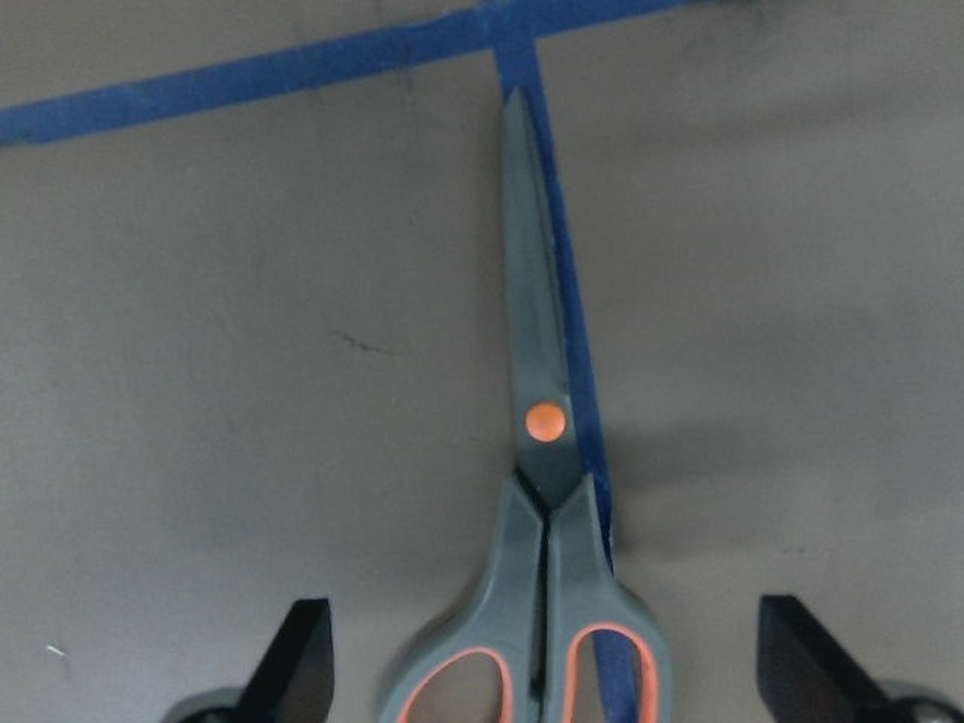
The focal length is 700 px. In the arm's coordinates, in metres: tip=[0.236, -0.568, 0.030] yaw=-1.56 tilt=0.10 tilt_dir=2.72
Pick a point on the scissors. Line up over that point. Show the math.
Scissors: at (550, 496)
Spot straight below the gripper: (536, 562)
Error right in the image ≈ 0.004 m
Error up in the image ≈ 0.018 m
Image right, in the arm's axes = (cos(yaw), sin(yaw)) = (cos(-1.56), sin(-1.56)) = (0.011, -1.000)
Image up, in the arm's axes = (-sin(yaw), cos(yaw)) = (1.000, 0.011)
Move = error right × image right + error up × image up = 0.004 × (0.011, -1.000) + 0.018 × (1.000, 0.011) = (0.018, -0.004) m
New position = tip + move = (0.236, -0.568) + (0.018, -0.004) = (0.254, -0.572) m
Length of the move = √(0.018² + (-0.004)²) = 0.018 m
Lined up already (within 0.02 m)? 0.018 < 0.02, so yes
